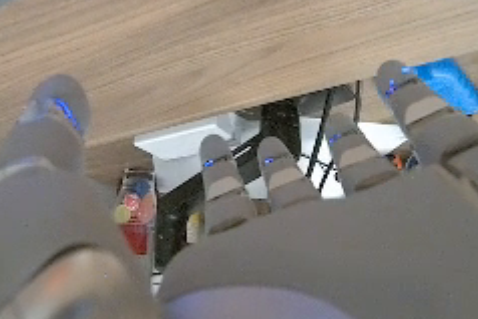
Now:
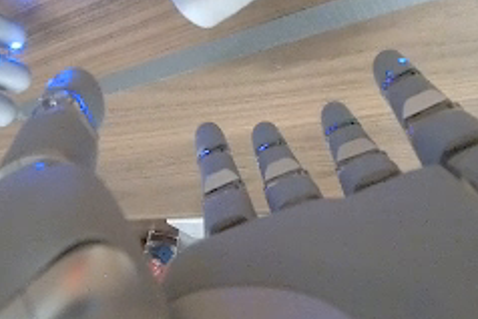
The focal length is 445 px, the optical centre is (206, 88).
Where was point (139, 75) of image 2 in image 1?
out of view
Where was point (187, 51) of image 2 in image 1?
out of view
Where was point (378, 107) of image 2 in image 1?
out of view
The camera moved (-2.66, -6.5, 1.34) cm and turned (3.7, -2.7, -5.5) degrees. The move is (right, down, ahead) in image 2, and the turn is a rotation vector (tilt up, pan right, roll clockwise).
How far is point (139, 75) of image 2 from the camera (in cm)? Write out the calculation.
Match in image 1: out of view, so can't triangulate
Depth ≈ 29.2 cm
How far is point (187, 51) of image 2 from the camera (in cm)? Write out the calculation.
Match in image 1: out of view, so can't triangulate
Depth ≈ 26.1 cm
